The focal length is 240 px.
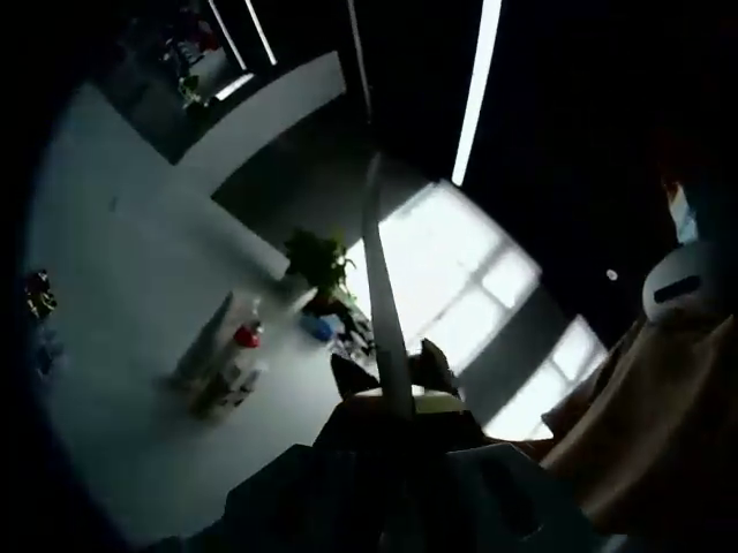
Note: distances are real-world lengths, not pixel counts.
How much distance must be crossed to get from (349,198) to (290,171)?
3.022 ft

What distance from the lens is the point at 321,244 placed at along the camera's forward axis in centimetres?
107.5

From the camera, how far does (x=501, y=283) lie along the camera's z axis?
2460mm

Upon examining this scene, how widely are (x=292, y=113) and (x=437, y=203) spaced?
6.709 ft

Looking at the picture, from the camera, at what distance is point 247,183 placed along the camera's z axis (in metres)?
2.573

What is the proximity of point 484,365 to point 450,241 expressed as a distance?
1364 millimetres

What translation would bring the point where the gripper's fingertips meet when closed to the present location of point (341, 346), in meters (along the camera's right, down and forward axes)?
(-0.241, 0.256, 1.031)

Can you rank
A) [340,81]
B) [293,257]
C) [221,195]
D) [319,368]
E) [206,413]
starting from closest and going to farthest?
[206,413]
[319,368]
[293,257]
[340,81]
[221,195]

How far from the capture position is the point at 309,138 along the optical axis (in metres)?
2.752

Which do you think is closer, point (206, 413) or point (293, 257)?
point (206, 413)

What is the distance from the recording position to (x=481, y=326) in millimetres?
2358

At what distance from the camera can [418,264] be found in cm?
251.5

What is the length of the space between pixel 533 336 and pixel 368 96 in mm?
3482

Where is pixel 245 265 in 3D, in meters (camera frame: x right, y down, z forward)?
(-0.562, -0.069, 0.817)

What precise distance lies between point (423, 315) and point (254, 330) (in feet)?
7.177

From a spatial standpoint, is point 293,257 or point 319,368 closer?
point 319,368

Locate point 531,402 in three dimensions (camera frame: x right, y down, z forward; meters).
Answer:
(1.525, 1.304, 2.133)

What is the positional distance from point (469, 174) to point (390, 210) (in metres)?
1.103

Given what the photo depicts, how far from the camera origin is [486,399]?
2170 millimetres

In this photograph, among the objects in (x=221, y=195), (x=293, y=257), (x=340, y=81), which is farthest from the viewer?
(x=221, y=195)

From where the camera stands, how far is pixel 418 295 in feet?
8.004

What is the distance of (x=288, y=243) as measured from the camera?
3.359ft

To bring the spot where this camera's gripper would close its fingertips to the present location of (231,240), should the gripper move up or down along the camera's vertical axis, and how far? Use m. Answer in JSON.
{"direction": "up", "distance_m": 0.231}

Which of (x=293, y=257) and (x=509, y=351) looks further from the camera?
(x=509, y=351)

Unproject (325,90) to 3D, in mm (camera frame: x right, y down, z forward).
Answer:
(-784, -2295, 2155)

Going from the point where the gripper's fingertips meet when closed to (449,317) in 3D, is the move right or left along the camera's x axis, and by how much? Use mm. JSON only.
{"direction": "right", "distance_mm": 575}

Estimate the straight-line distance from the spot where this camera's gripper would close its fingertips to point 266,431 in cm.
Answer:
33.6
